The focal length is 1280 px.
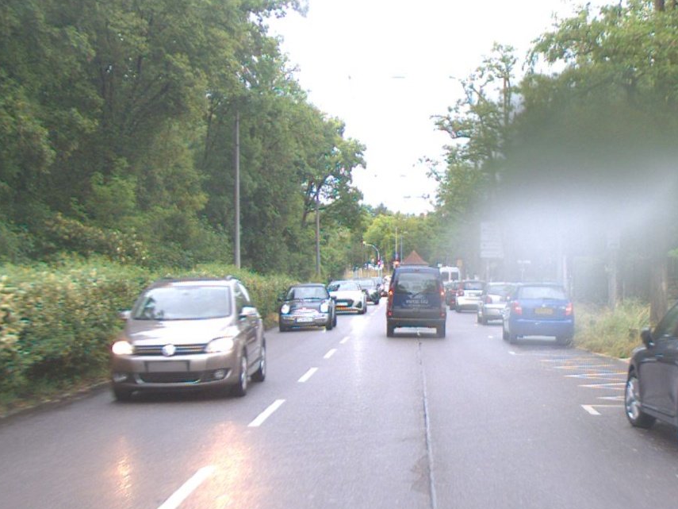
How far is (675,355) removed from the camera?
36.2 ft

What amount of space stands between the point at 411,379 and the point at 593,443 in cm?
769

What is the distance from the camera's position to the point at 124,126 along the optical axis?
171ft

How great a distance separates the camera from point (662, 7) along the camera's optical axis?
26340mm

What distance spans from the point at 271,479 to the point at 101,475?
4.83 ft

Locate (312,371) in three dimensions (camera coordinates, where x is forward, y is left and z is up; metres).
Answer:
(21.91, 0.46, -1.89)

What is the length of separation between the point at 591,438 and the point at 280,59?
68.1 metres

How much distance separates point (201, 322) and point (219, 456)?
646cm

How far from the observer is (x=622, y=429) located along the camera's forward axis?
1326cm

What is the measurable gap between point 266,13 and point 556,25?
1835 inches

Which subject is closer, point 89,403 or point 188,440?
point 188,440

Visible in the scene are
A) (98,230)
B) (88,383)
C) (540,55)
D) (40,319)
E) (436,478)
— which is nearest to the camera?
(436,478)

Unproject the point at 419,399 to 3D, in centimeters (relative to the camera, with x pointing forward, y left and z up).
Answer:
(1653, -105, -178)

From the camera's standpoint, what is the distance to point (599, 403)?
16.2 m

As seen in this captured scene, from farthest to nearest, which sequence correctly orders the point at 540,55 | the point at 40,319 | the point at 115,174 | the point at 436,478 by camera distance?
1. the point at 115,174
2. the point at 540,55
3. the point at 40,319
4. the point at 436,478

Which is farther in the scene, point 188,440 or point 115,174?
point 115,174

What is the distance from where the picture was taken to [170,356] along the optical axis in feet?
56.9

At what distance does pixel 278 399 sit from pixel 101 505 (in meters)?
7.65

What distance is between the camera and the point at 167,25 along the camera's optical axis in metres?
50.5

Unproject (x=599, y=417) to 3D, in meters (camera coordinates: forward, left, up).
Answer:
(14.53, -2.99, -1.78)

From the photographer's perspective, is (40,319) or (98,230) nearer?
(40,319)

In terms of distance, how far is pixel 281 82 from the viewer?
259 ft

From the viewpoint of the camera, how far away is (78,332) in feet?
60.6
